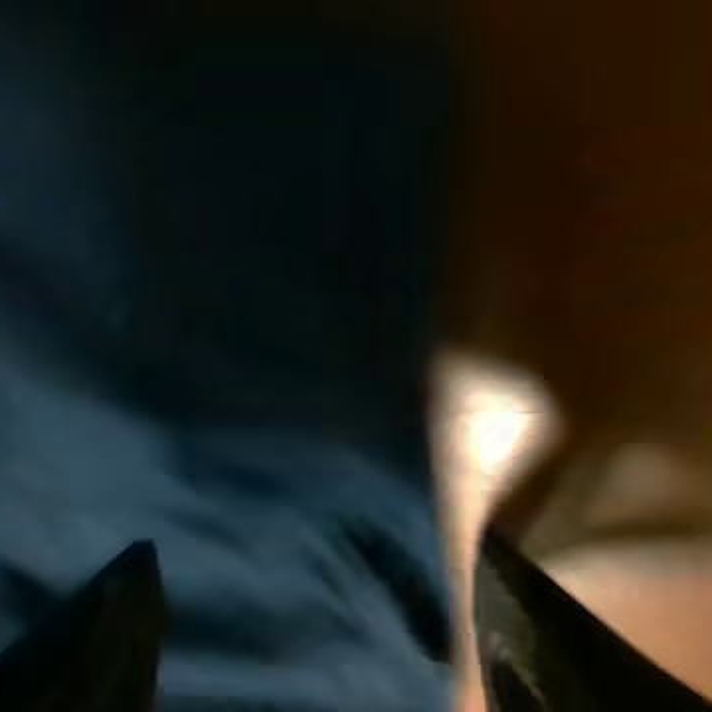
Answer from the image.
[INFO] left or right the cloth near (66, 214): left
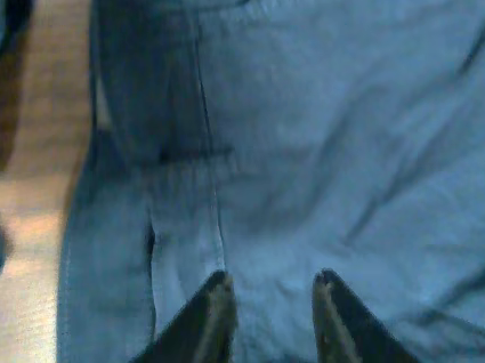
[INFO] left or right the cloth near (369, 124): right
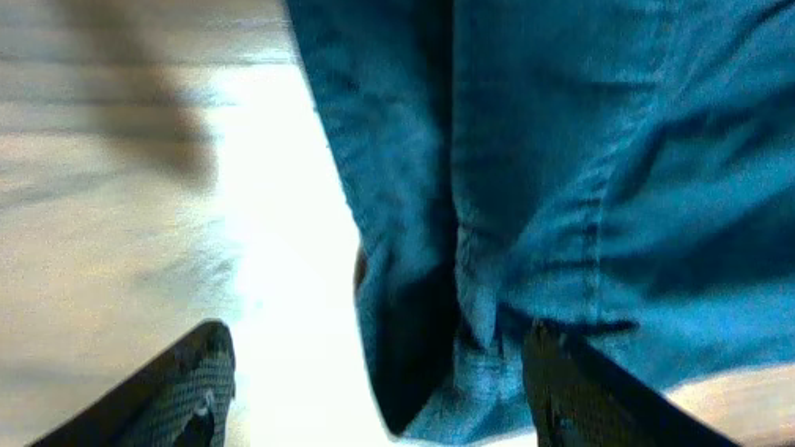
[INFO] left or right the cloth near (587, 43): right
